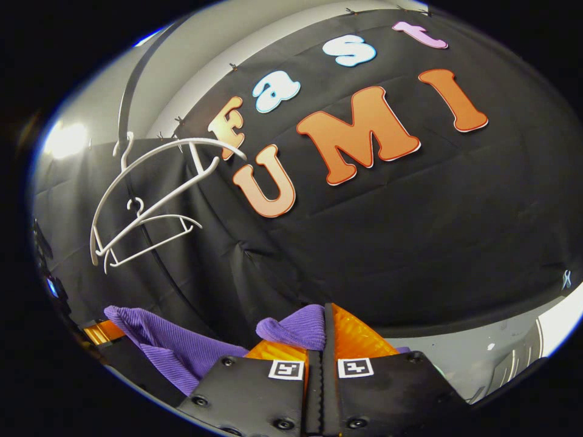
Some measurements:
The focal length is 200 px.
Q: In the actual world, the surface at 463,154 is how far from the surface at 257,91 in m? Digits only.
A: 0.940
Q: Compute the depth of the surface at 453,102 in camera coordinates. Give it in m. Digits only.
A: 0.396
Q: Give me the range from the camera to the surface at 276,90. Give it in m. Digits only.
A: 0.701
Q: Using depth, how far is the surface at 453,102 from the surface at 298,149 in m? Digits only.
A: 0.666
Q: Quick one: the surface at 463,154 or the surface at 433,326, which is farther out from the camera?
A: surface at 433,326
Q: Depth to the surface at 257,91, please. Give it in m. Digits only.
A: 0.746
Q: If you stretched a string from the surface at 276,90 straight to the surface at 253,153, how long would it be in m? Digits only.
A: 0.361
